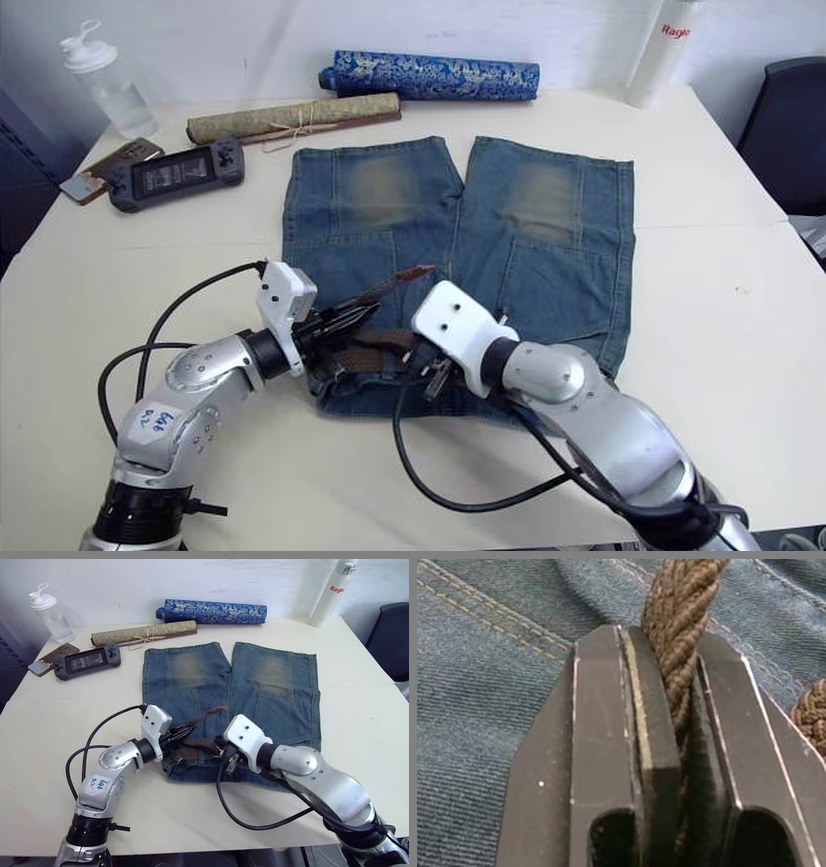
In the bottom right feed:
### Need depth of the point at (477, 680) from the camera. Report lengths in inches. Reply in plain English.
The depth of the point at (477, 680) is 5.7 in.

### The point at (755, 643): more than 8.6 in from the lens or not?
No.

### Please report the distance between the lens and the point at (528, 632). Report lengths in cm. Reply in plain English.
The estimated depth of the point at (528, 632) from the camera is 15.7 cm.

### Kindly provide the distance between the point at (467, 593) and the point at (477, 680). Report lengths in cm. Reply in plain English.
The 3D distance between the point at (467, 593) and the point at (477, 680) comes to 3.4 cm.

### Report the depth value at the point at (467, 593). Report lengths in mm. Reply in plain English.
The point at (467, 593) sits 163 mm from the camera.

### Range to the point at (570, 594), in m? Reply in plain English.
The depth of the point at (570, 594) is 0.165 m.

